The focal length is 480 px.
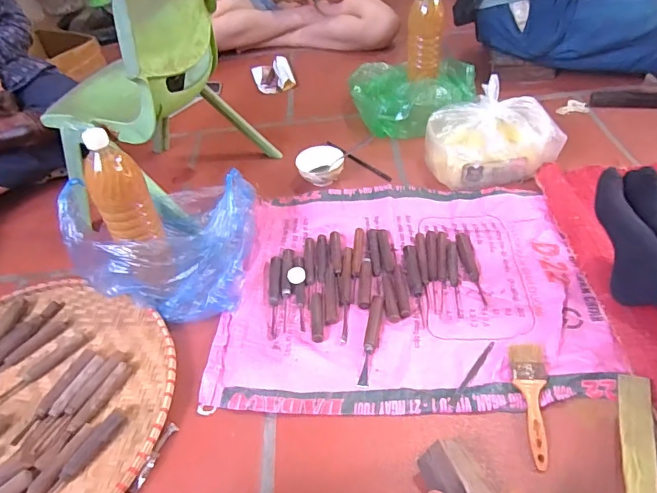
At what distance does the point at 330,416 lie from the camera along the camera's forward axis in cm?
69.5

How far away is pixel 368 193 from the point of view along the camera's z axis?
1009 mm

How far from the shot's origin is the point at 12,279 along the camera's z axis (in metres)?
0.95

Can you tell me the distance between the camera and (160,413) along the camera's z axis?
2.238ft

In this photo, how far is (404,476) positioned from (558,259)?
47.5cm

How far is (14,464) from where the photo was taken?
0.66 metres

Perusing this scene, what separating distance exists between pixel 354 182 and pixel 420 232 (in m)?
0.24

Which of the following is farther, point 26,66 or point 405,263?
point 26,66

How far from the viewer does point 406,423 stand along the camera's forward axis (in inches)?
26.62

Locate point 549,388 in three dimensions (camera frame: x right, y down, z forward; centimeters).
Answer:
(31.3, 20.1, 67.8)

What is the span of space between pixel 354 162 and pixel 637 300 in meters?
0.63

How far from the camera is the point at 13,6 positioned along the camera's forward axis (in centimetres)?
123.1

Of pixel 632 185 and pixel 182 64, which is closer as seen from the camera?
pixel 632 185

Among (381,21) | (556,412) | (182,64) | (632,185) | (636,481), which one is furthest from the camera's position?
(381,21)

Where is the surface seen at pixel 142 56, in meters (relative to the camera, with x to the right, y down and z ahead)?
(-0.294, -0.300, 0.756)

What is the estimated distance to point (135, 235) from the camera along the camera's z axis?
78.4cm

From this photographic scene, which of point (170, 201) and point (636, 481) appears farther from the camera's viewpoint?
point (170, 201)

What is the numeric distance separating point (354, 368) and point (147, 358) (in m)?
0.34

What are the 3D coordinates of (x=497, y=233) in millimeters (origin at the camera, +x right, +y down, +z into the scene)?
(323, -25, 917)

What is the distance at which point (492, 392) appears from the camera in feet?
2.26

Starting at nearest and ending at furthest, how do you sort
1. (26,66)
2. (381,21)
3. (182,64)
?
(182,64) → (26,66) → (381,21)

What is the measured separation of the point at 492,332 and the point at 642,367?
0.21 meters

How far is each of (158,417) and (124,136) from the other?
501 millimetres
